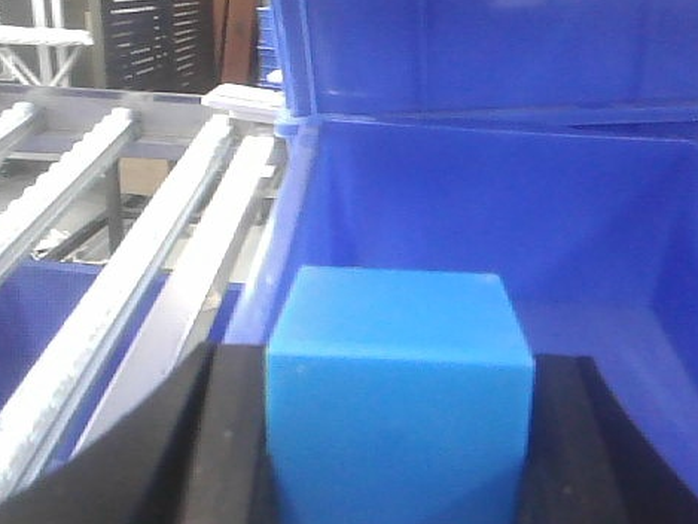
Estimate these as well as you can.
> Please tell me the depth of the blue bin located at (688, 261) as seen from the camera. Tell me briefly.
The blue bin located at (688, 261) sits about 59.9 cm away.
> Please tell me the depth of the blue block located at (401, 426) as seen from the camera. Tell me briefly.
The blue block located at (401, 426) sits about 9.8 cm away.
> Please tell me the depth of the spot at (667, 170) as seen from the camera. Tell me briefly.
The spot at (667, 170) sits about 62.3 cm away.
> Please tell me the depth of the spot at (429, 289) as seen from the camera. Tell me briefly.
The spot at (429, 289) sits about 11.7 cm away.
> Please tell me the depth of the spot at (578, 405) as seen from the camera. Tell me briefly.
The spot at (578, 405) sits about 9.9 cm away.
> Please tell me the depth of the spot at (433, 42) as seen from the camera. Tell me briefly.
The spot at (433, 42) sits about 61.5 cm away.
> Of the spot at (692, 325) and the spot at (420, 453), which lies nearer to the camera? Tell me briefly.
Looks like the spot at (420, 453).
